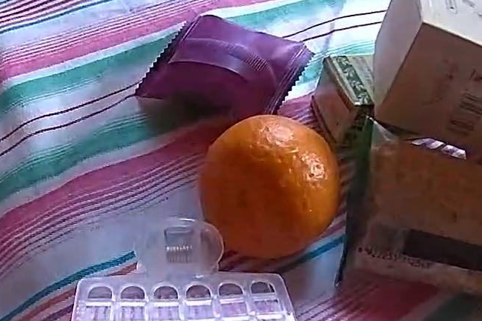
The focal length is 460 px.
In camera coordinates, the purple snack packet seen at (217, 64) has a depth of 17.8 cm.
